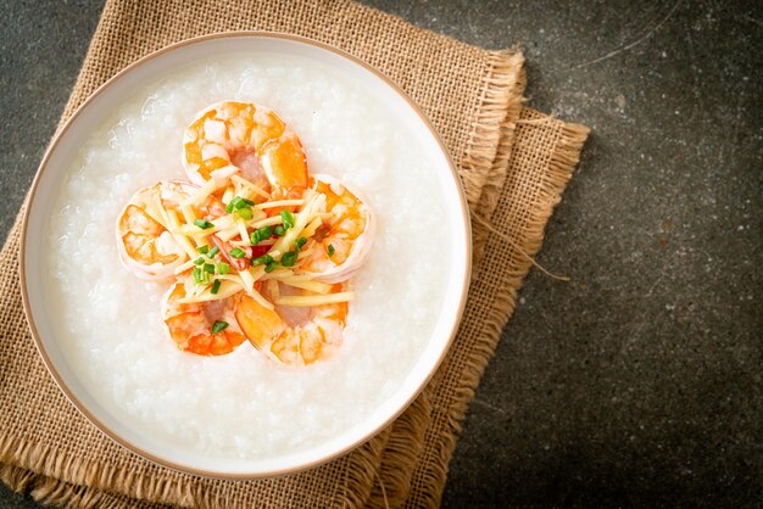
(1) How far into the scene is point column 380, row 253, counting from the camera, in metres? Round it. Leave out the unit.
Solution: 0.42
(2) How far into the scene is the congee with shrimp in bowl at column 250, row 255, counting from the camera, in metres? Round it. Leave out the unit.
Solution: 0.41
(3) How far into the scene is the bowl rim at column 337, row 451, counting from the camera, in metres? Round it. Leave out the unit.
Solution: 0.42
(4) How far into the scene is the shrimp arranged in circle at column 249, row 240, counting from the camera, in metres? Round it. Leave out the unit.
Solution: 0.40
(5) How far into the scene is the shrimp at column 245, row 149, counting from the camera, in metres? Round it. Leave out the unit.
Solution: 0.42
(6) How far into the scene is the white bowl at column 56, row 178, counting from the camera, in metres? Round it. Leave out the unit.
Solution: 0.42
